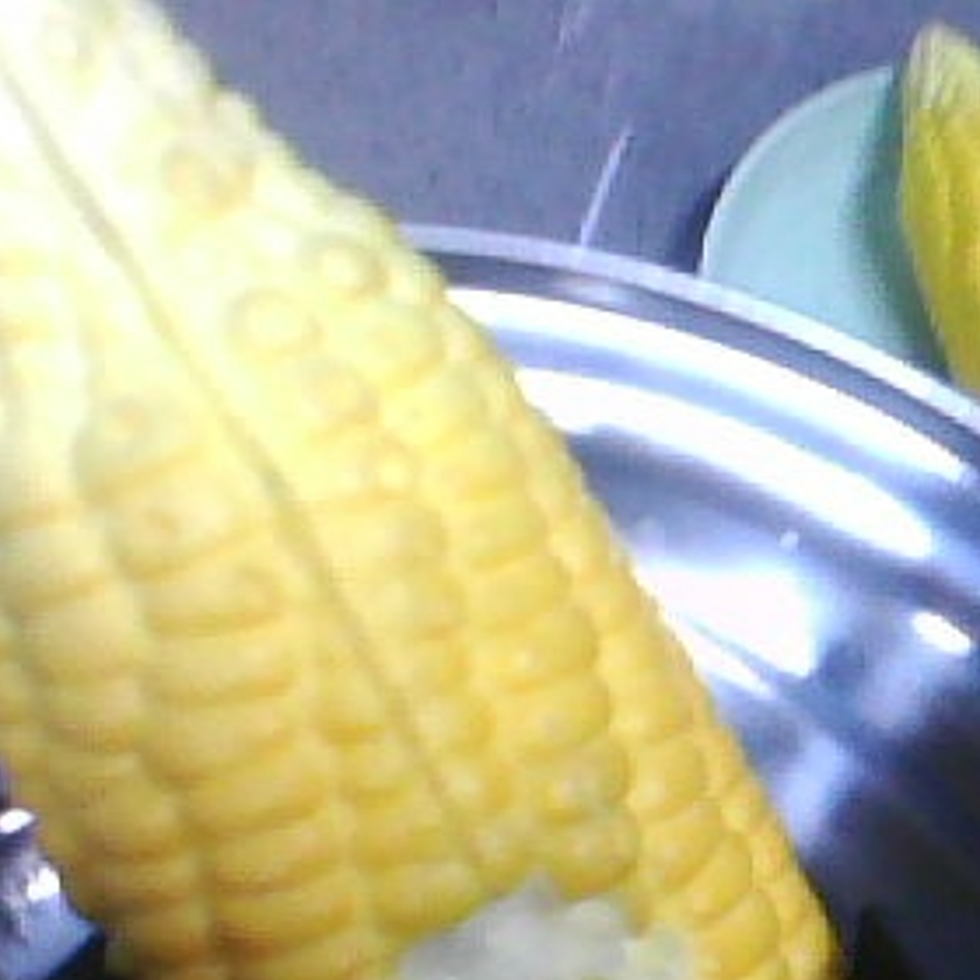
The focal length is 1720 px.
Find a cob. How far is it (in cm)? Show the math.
Position in the image: (337, 701)
Opposite edges: (40, 827), (620, 554)
Size in the image = √((620 - 40)² + (827 - 554)²) = 641 px
Physical size ≈ 3.9 cm
Distance from the camera = focal length · physical size / size in the image = 1720 · 3.9 / 641 = 10.5 cm
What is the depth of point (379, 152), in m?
0.405
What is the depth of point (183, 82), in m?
0.100
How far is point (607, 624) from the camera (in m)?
0.106
